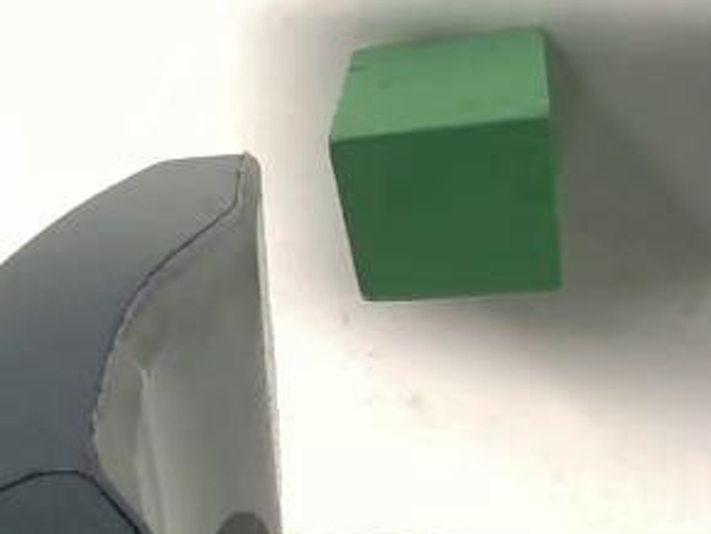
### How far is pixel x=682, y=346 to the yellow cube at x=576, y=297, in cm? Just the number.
no yellow cube visible

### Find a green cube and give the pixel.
x=449, y=165

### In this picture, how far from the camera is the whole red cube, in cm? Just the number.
whole red cube not visible

